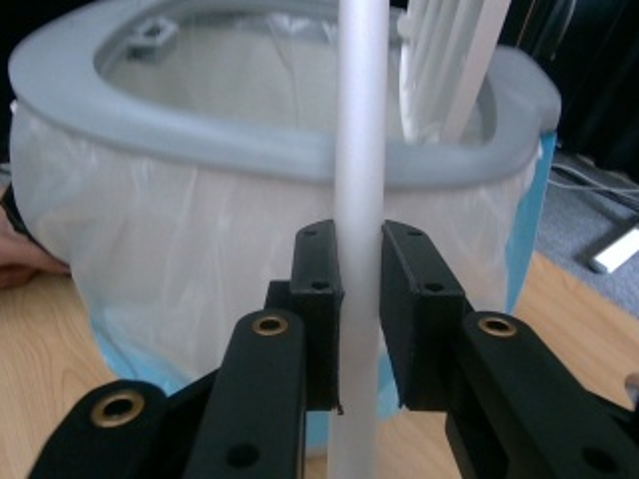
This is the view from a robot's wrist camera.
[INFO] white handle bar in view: Yes
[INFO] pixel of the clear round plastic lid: Can't see any clear round plastic lid
